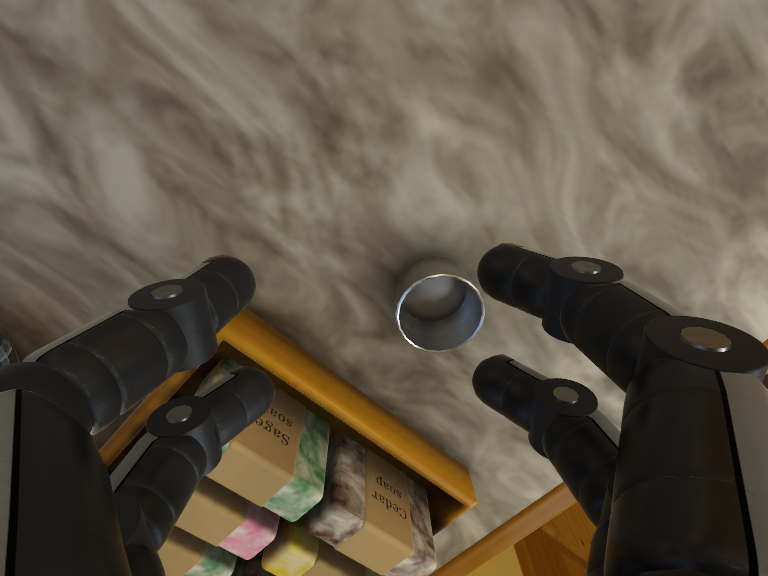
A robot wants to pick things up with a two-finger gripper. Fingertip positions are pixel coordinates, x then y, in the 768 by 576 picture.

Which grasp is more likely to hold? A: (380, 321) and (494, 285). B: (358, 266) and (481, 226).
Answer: A

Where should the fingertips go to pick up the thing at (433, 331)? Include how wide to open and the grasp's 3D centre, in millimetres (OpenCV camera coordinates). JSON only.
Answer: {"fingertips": [[376, 313], [493, 277]], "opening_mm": 68, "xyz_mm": [28, 4, 253]}

